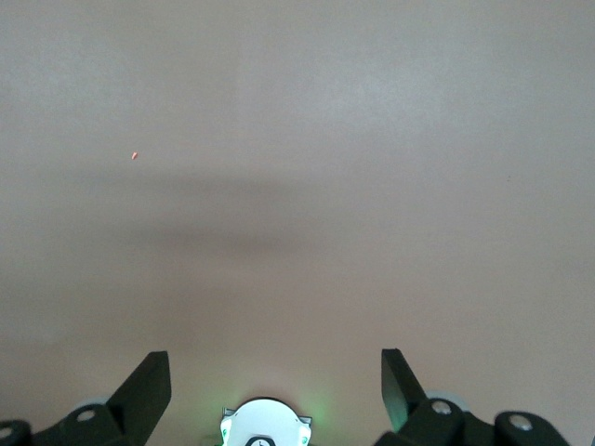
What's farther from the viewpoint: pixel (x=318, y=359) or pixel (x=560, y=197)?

pixel (x=318, y=359)

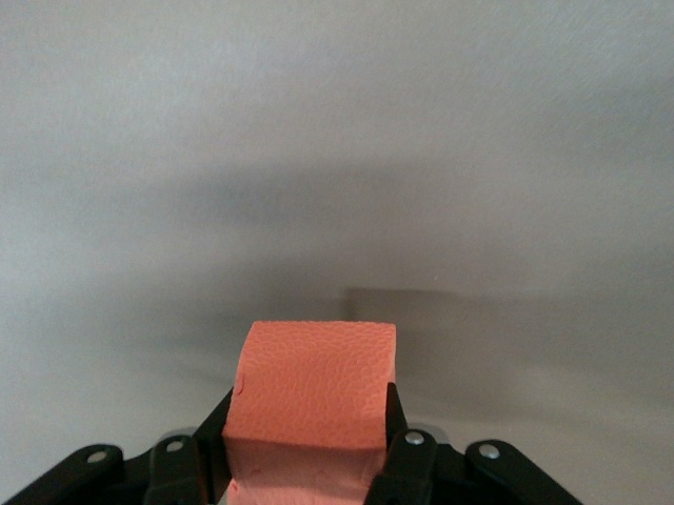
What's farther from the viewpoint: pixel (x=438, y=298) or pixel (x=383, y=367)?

pixel (x=438, y=298)

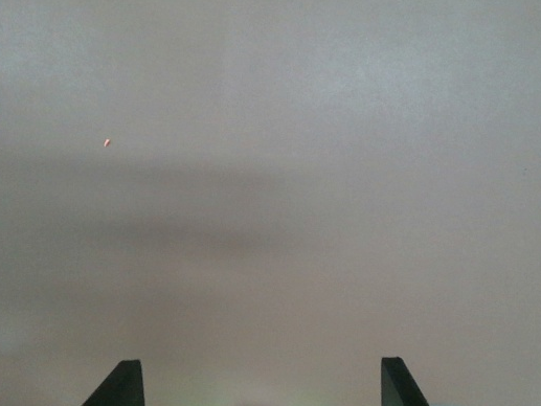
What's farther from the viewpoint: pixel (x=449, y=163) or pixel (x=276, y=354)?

pixel (x=276, y=354)

